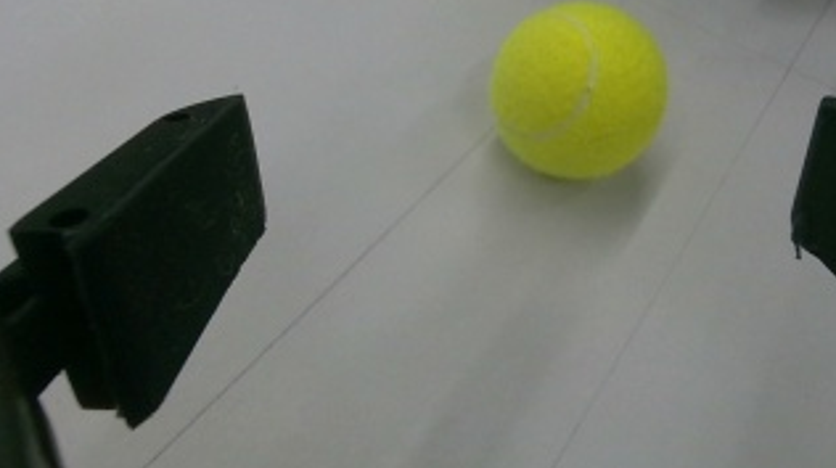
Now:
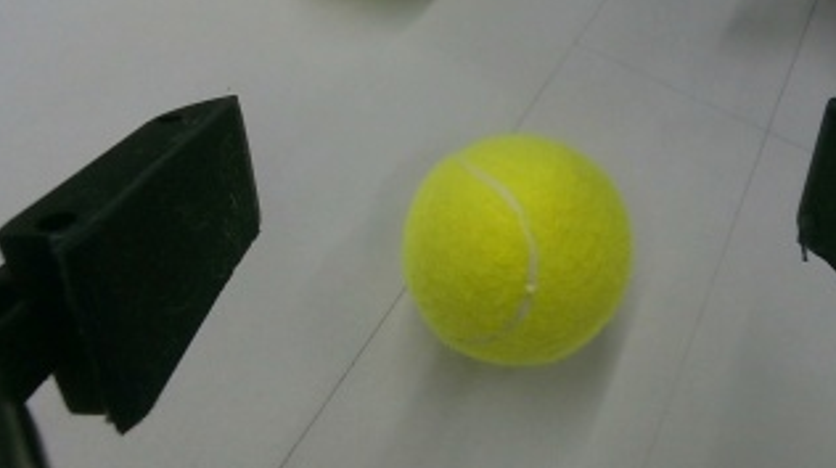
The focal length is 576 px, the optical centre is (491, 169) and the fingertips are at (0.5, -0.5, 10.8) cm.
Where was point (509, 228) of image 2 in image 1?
[577, 42]
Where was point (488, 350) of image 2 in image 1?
[552, 142]
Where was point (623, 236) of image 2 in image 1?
[662, 68]
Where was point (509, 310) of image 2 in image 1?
[573, 101]
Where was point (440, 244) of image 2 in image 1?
[525, 56]
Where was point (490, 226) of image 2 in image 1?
[564, 41]
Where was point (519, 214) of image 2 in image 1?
[586, 34]
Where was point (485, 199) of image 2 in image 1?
[561, 25]
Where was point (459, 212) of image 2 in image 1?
[540, 34]
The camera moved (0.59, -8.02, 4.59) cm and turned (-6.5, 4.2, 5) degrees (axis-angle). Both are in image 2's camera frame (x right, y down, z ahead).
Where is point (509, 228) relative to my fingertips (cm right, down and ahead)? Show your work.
Same point in image 1: (577, 42)
Lens distortion: small
Corrected for the turn = (577, 42) rotated by (6.5, -4.2, -5) degrees = (522, -33)
Disparity in y = -33 - 228 = -261 px
Pixels from centre = -33 - 169 = -202 px
Depth = (focal length * move down - pixels from centre * move ahead) / disparity = (576 * (-8.02) - (-202) * 4.59) / (-261) = (-4619.52 - (-927.18)) / (-261) = -3692.34 / (-261) = 14.1 cm
Right of the camera = (x - centre x) * depth / focal length = (509 - 491) * 14.1 / 576 = 0.4 cm
Down from the camera = (y - centre y) * depth / focal length = (228 - 169) * 14.1 / 576 = 1.4 cm
Offset = (right, down, depth) - fingertips = (0.4, 1.4, 14.1) - (0.5, -0.5, 10.8) = (-0.1, 1.9, 3.3) cm
Between the fingers? no
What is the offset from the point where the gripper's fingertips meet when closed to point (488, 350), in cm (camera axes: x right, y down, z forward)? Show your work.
Same point in image 1: (552, 142)
Lens distortion: small
Corrected for the turn = (552, 142) rotated by (6.5, -4.2, -5) degrees = (505, 73)
Disparity in y = 73 - 350 = -277 px
Pixels from centre = 73 - 169 = -96 px
Depth = (focal length * move down - pixels from centre * move ahead) / disparity = (576 * (-8.02) - (-96) * 4.59) / (-277) = (-4619.52 - (-440.64)) / (-277) = -4178.88 / (-277) = 15.1 cm
Right of the camera = (x - centre x) * depth / focal length = (488 - 491) * 15.1 / 576 = -0.1 cm
Down from the camera = (y - centre y) * depth / focal length = (350 - 169) * 15.1 / 576 = 4.7 cm
Offset = (right, down, depth) - fingertips = (-0.1, 4.7, 15.1) - (0.5, -0.5, 10.8) = (-0.6, 5.2, 4.3) cm
Between the fingers? no
